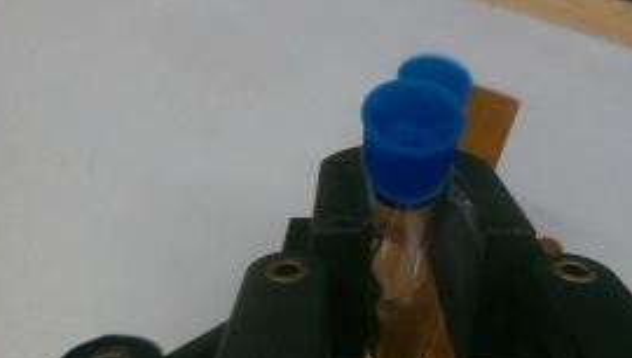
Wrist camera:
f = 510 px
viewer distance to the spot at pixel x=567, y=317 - 6 centimetres
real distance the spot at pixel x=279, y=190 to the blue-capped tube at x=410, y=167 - 17 centimetres
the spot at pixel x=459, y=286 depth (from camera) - 8 centimetres
